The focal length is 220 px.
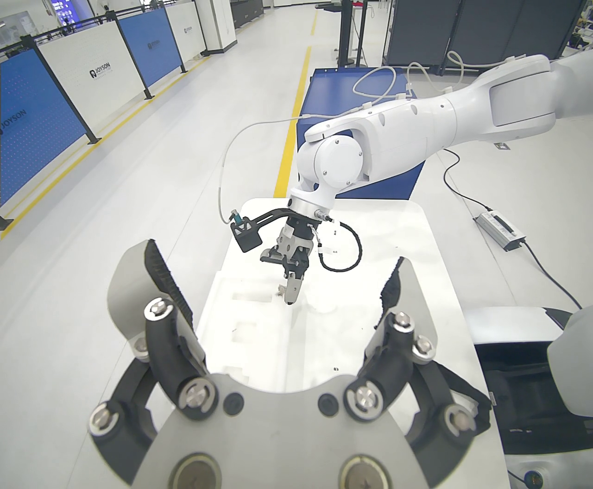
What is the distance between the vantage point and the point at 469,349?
1.436 ft

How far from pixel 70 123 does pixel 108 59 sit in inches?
43.61

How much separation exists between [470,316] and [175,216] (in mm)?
1808

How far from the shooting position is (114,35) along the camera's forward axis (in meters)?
2.66

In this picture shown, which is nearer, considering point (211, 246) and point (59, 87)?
point (211, 246)

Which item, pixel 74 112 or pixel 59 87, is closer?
pixel 59 87

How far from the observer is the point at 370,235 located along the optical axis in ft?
2.13

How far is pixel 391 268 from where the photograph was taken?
1.889ft

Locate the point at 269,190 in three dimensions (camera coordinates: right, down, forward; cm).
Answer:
(-11.3, -46.5, 176.5)

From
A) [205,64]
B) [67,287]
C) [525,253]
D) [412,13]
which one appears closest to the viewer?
[525,253]

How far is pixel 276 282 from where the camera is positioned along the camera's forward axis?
541 mm

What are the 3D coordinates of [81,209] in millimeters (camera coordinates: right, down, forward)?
(-1768, -341, 1845)

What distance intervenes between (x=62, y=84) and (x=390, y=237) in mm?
3648

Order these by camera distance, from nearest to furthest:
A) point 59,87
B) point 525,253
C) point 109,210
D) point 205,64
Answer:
point 525,253 → point 109,210 → point 59,87 → point 205,64

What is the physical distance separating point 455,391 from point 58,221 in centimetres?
269.3

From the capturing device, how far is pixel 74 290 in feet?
4.38

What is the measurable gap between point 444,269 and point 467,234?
3.587 feet

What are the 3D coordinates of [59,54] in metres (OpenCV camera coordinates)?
(-2.447, -2.112, 2.066)

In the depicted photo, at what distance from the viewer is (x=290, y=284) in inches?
15.34

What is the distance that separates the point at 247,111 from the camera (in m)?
2.73

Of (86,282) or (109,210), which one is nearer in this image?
(86,282)

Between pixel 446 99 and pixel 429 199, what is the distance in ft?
4.94

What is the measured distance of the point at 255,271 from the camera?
603mm
